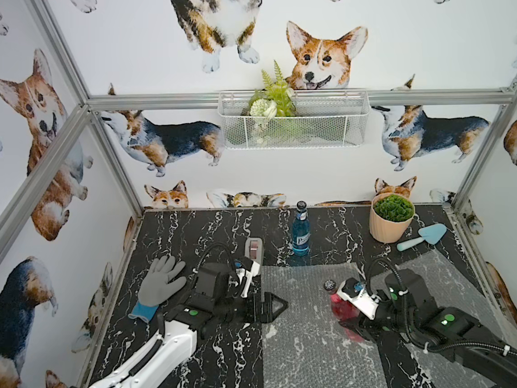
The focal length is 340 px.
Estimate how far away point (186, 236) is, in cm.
116.4
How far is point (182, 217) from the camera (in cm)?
122.8
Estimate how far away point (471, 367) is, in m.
0.55
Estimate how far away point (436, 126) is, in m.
1.05
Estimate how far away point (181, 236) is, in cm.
116.3
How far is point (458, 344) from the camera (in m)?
0.55
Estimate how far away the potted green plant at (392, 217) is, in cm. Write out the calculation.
True size ~ 16.4 cm
Opposite edges: (392, 192), (392, 242)
Apparent size = 242 - 192 = 50 px
Distance from the camera = focal length * true size / apparent size = 340 * 16.4 / 50 = 111.5 cm
